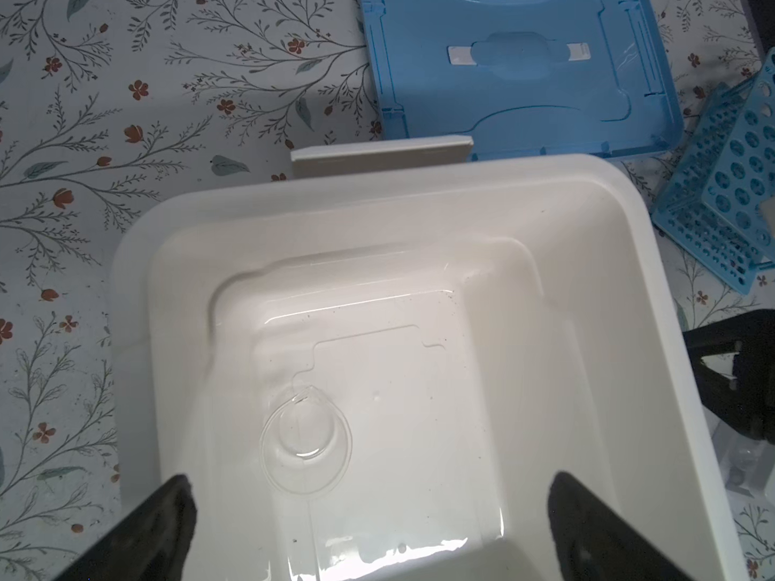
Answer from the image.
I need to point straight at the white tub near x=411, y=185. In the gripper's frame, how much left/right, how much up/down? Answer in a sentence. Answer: It's 2.0 cm right and 5.5 cm up in the gripper's frame.
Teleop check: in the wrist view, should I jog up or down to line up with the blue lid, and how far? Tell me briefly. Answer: A correction of 11.6 cm up.
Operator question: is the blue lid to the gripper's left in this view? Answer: no
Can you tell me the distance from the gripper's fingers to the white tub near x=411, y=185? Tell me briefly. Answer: Looks like 11.5 cm.
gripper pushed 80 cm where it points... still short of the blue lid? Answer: no
